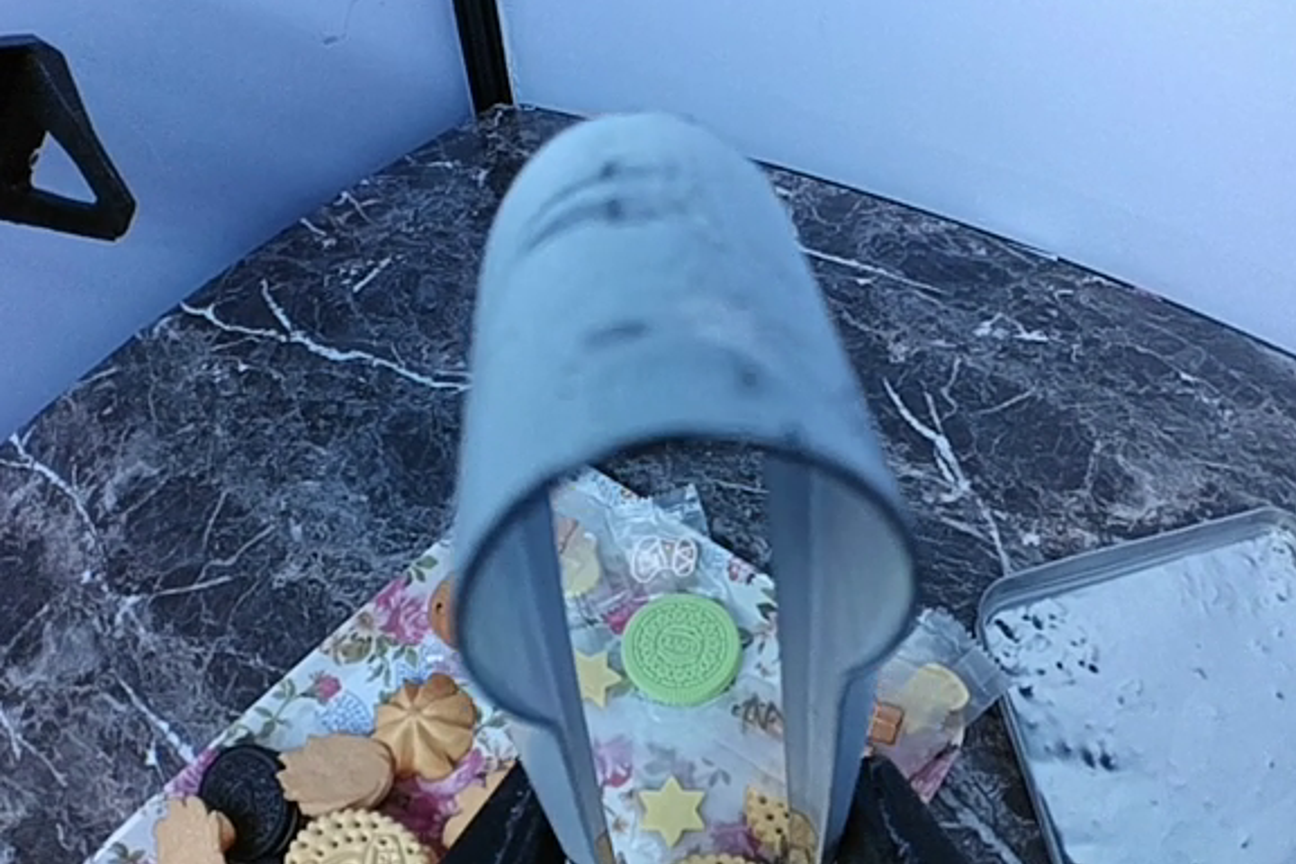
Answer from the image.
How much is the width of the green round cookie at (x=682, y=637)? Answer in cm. 4.3
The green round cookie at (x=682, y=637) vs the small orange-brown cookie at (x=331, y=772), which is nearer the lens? small orange-brown cookie
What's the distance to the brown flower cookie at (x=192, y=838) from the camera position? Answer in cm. 19.7
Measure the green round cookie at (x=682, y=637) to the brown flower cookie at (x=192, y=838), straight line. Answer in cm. 19.7
